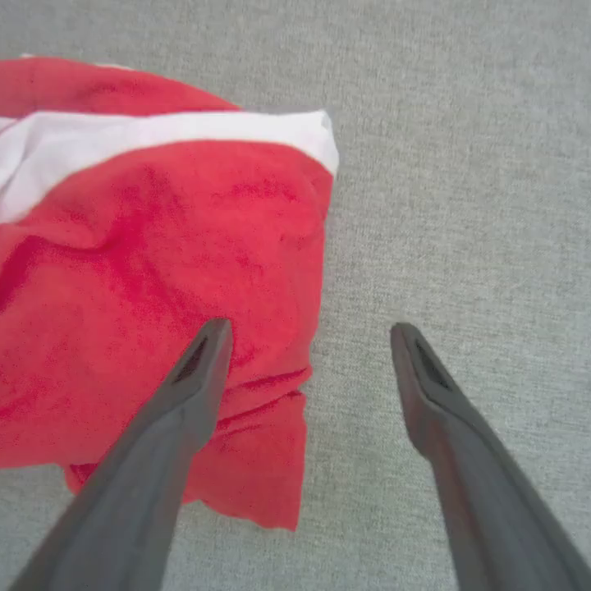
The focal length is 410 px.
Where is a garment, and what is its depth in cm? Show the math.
Location: (103, 212)
Opposite edges: (57, 463), (124, 69)
Span in pixels = √((124 - 57)² + (463 - 69)²) = 400 px
Actual span ≈ 14.7 cm
Distance = focal length · actual span / span in pixels = 410 · 14.7 / 400 = 15.1 cm
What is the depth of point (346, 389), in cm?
15.2
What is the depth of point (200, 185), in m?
0.136
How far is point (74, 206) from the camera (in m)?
0.140
